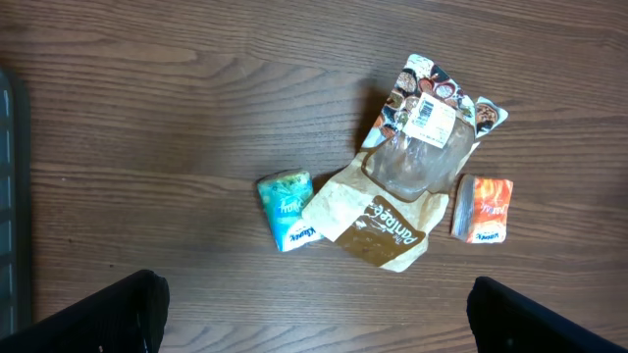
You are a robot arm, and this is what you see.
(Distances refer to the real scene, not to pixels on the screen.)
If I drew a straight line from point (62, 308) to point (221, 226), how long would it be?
17.3 centimetres
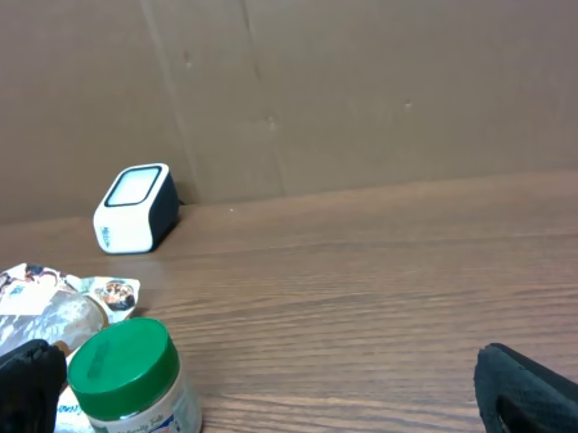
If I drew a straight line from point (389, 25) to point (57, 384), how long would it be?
54.2 centimetres
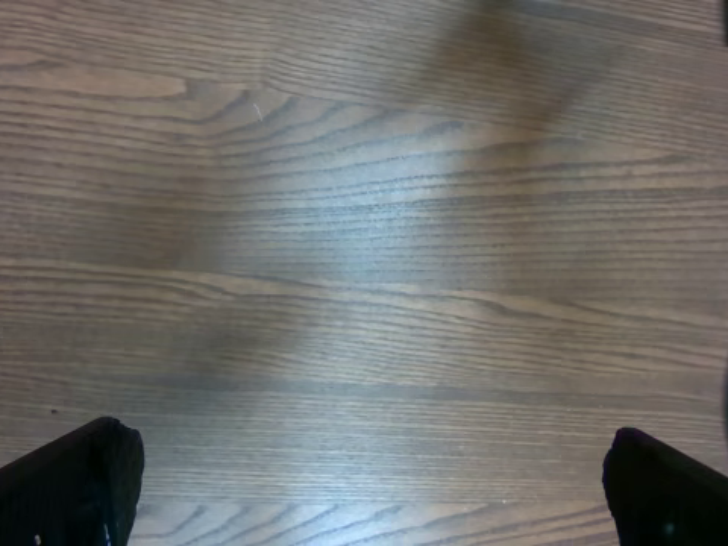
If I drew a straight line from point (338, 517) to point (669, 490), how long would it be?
32.4 centimetres
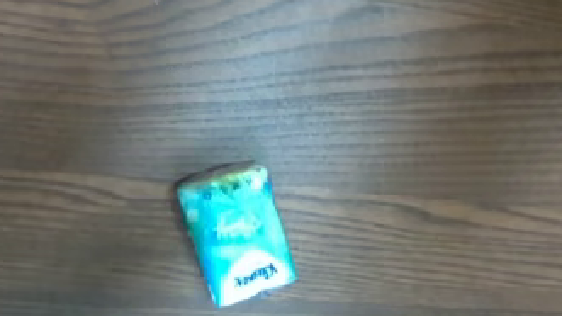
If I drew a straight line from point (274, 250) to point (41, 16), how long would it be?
18.8 centimetres
